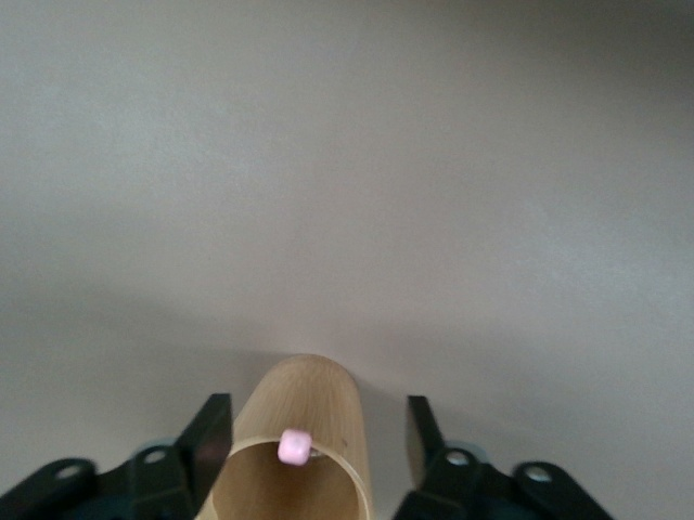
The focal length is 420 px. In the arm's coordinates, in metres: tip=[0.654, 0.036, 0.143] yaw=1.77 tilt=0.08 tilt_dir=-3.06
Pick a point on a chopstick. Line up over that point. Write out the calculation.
Chopstick: pixel (295, 445)
Going straight down, the gripper lands at: (331, 336)
Error right in the picture ≈ -0.012 m
Error up in the picture ≈ -0.020 m
Picture right, in the arm's axes = (cos(yaw), sin(yaw)) = (cos(1.77), sin(1.77)) = (-0.198, 0.980)
Picture up, in the arm's axes = (-sin(yaw), cos(yaw)) = (-0.980, -0.198)
Move = error right * picture right + error up * picture up = -0.012 * (-0.198, 0.980) + (-0.020) * (-0.980, -0.198) = (0.022, -0.008) m
Goal = tip + move = (0.654, 0.036) + (0.022, -0.008) = (0.676, 0.028) m
Length of the move = sqrt(0.022^2 + (-0.008)^2) = 0.023 m
Lined up already (within 0.02 m)? 0.023 >= 0.02, so no
